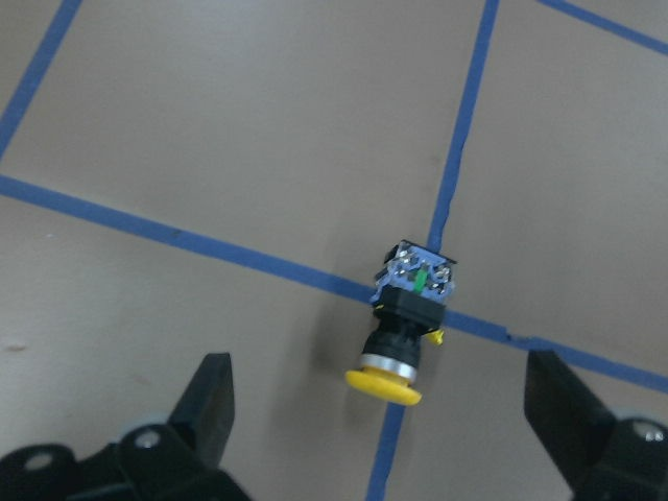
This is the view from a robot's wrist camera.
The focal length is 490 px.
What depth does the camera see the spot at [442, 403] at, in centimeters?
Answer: About 26.7 cm from the camera.
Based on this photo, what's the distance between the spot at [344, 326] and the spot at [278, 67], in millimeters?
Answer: Best guess: 158 mm.
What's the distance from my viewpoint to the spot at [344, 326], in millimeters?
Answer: About 266 mm.
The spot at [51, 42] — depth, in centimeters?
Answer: I'd estimate 26.8 cm.
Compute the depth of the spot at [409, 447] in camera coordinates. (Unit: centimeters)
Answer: Looks like 25.9 cm.
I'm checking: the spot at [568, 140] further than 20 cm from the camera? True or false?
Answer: true
